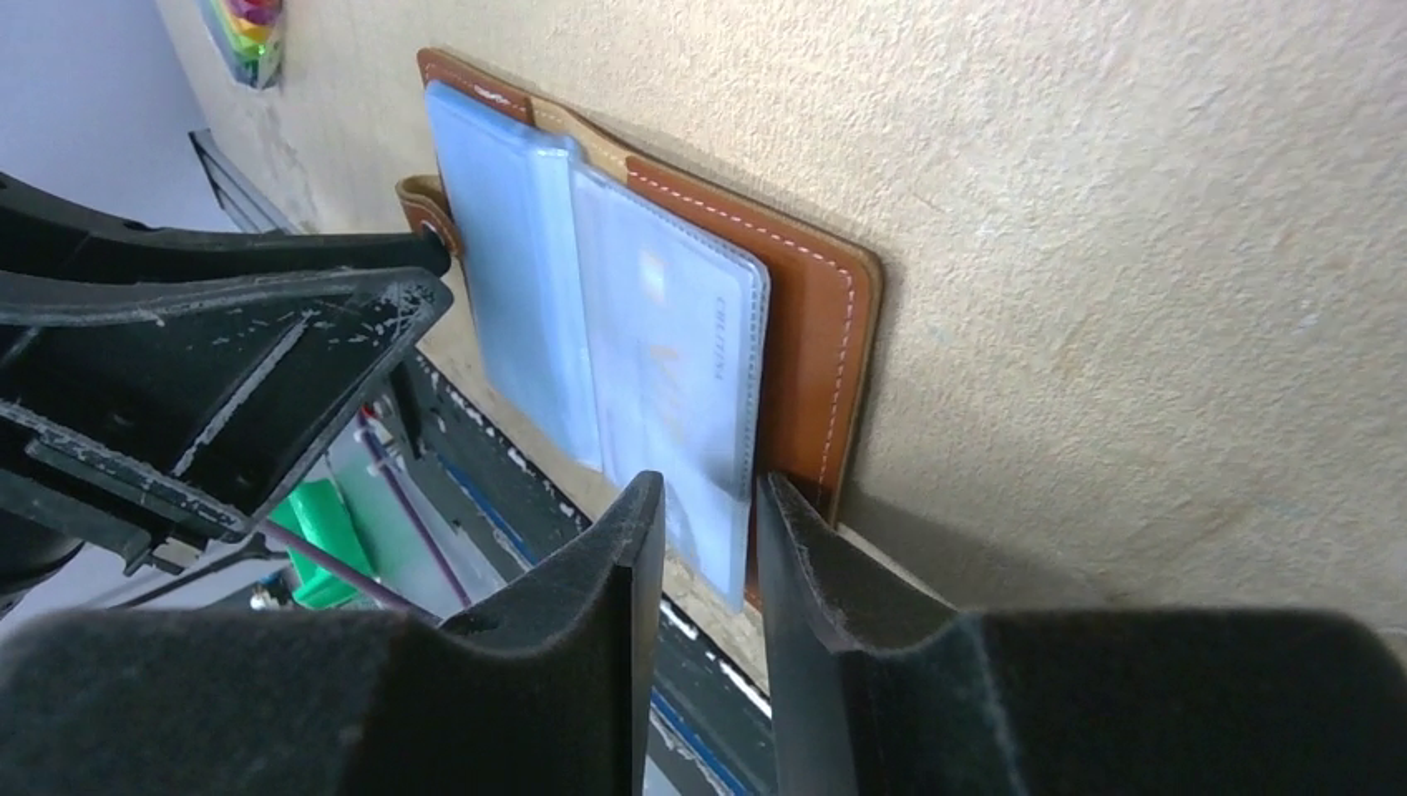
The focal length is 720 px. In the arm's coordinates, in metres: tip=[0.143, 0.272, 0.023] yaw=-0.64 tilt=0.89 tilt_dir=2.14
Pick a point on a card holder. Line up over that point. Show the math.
Card holder: pixel (618, 299)
Going straight down, the gripper lands at: (725, 474)
Gap right in the picture ≈ -0.036 m
Gap up in the picture ≈ 0.028 m
Picture right, in the arm's axes = (cos(yaw), sin(yaw)) = (cos(-0.64), sin(-0.64)) = (0.802, -0.597)
Picture up, in the arm's axes = (-sin(yaw), cos(yaw)) = (0.597, 0.802)
Move = gap right × picture right + gap up × picture up = -0.036 × (0.802, -0.597) + 0.028 × (0.597, 0.802) = (-0.012, 0.044) m
New position = tip + move = (0.143, 0.272) + (-0.012, 0.044) = (0.131, 0.316) m
Length of the move = √((-0.012)² + 0.044²) = 0.046 m
Lined up before the move (within 0.02 m)? 0.046 ≥ 0.02, so no
